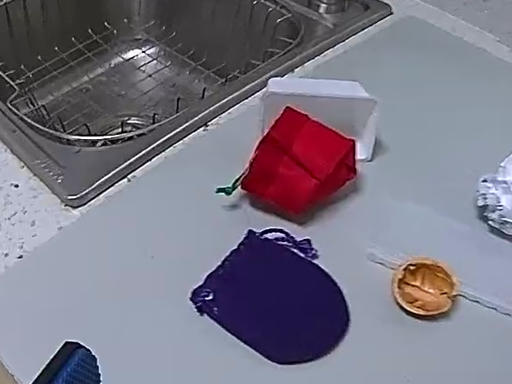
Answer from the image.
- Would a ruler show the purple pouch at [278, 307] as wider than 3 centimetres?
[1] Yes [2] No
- 1
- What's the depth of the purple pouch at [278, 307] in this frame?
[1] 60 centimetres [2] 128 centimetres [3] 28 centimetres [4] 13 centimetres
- 3
